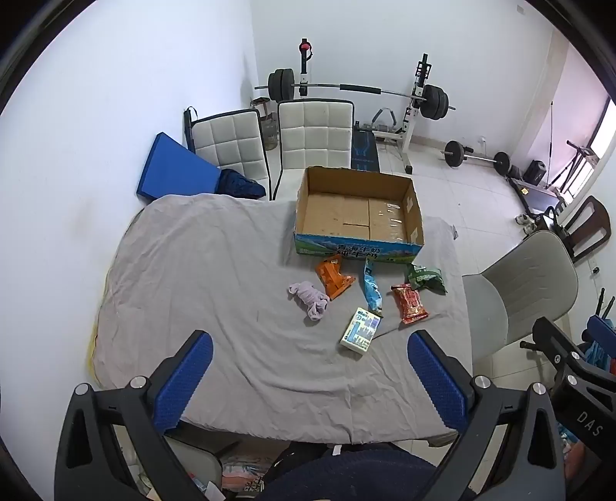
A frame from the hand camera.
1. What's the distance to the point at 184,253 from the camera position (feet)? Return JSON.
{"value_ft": 2.1}
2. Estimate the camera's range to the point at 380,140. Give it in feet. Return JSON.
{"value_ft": 6.9}
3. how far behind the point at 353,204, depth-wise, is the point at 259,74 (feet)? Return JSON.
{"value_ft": 3.0}
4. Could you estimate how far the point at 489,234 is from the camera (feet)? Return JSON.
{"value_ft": 5.0}
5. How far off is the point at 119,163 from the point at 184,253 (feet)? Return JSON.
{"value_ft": 1.4}
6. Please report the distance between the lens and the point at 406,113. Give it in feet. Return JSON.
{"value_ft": 5.5}
